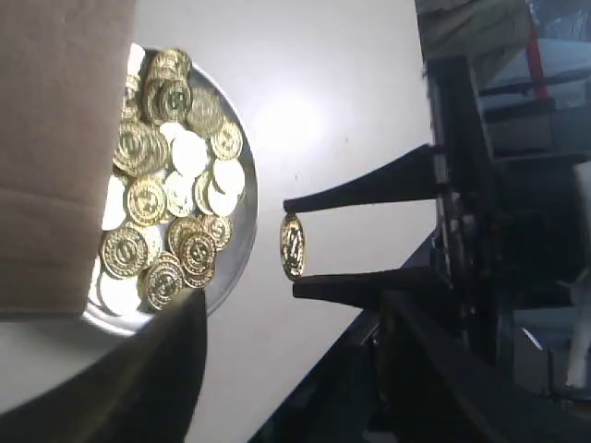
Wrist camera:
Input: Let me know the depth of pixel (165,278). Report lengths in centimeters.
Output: 31.7 centimeters
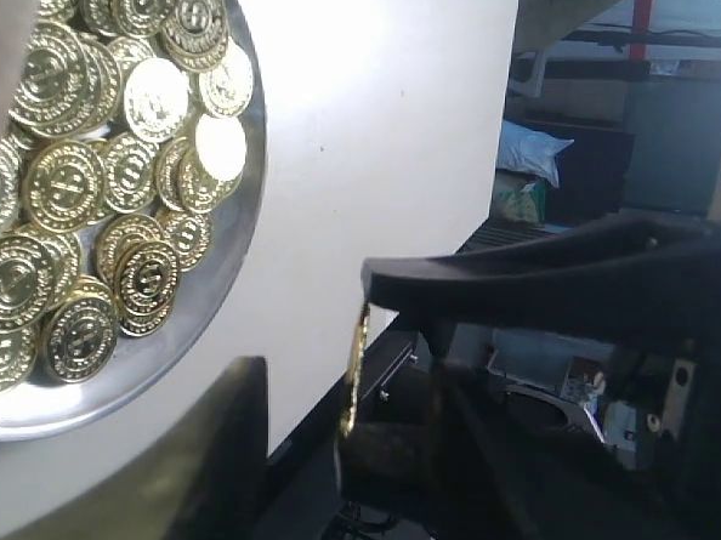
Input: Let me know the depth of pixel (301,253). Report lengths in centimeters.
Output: 39.8 centimeters
